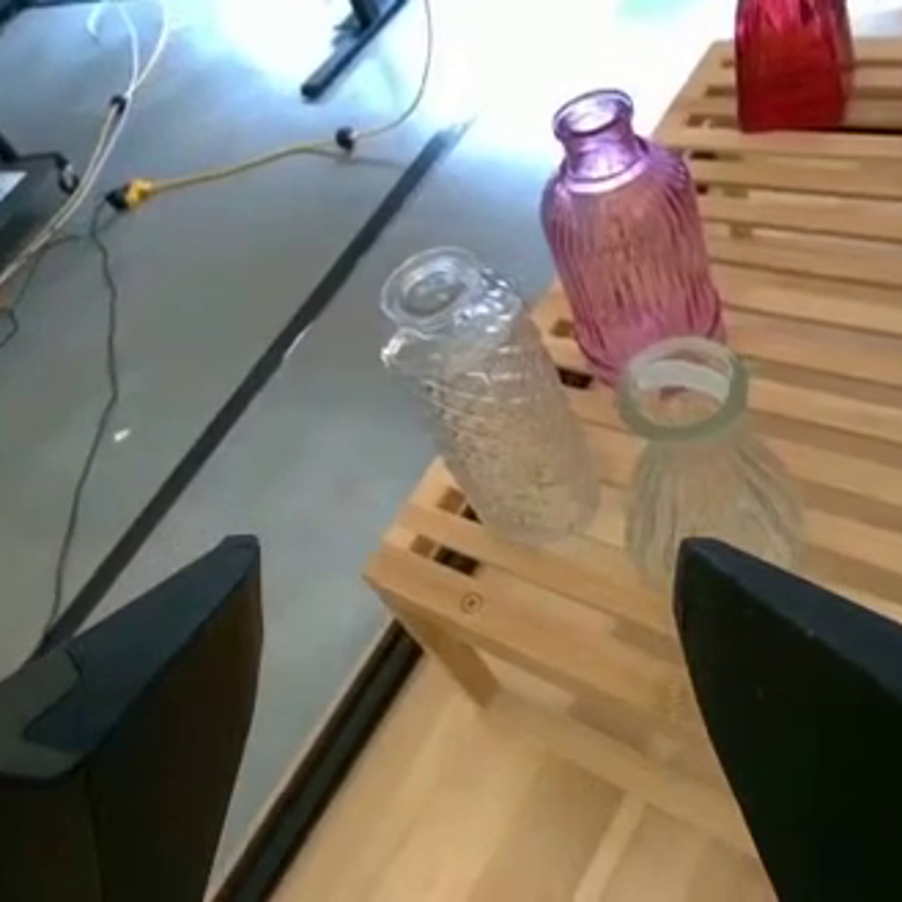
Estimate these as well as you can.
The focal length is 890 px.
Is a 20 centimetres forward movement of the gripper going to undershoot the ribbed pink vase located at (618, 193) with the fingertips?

Yep

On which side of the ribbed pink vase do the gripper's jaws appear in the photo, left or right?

Left

